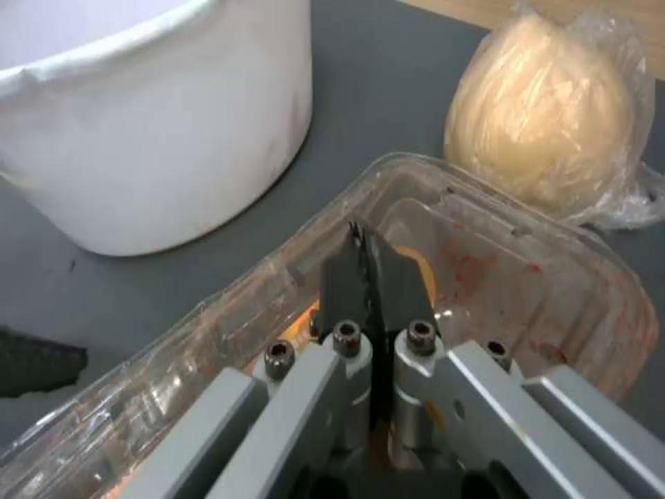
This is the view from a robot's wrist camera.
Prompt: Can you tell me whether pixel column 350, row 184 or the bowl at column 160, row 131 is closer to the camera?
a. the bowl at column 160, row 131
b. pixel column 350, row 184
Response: a.

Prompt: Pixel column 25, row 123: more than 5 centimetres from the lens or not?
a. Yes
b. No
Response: a.

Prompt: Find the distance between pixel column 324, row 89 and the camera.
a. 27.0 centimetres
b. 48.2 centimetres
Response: a.

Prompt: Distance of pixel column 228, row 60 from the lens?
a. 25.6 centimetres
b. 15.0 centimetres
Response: b.

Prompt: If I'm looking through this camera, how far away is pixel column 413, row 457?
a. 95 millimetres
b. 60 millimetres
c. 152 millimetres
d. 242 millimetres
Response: a.

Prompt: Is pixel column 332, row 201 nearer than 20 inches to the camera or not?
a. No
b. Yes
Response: b.

